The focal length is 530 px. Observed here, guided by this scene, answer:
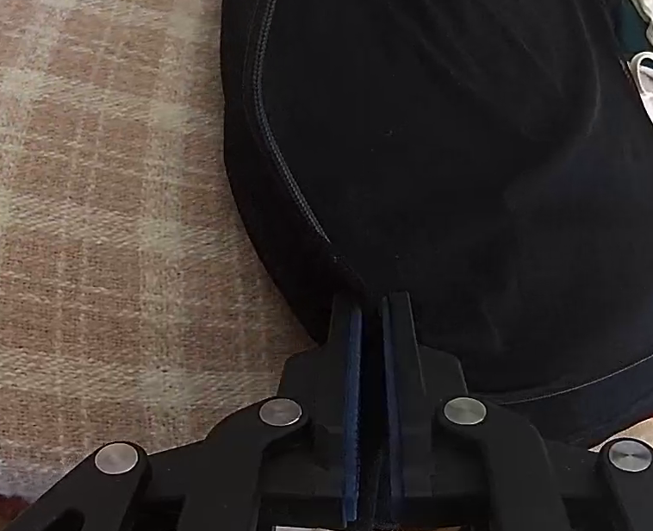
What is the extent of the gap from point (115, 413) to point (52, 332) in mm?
24

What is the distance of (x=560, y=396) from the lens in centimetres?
18.4

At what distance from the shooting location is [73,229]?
0.413ft

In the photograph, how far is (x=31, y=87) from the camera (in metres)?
0.132

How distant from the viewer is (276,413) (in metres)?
0.084

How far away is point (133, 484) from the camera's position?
0.069 metres

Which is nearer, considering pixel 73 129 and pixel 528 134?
pixel 73 129

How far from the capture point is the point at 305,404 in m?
0.087

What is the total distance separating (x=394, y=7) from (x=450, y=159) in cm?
9.0

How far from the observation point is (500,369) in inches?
6.86

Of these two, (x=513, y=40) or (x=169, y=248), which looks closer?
(x=169, y=248)

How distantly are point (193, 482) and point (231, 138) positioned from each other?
4.41 inches

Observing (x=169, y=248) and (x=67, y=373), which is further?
(x=169, y=248)

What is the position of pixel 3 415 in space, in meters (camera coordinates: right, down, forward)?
(-0.073, 0.037, 0.102)

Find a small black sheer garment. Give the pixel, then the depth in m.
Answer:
(451, 115), 0.219 m

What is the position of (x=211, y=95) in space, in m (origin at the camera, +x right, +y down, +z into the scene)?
(-0.038, -0.054, 0.164)

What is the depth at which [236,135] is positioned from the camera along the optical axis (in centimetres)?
15.5

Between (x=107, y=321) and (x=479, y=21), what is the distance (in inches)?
10.11
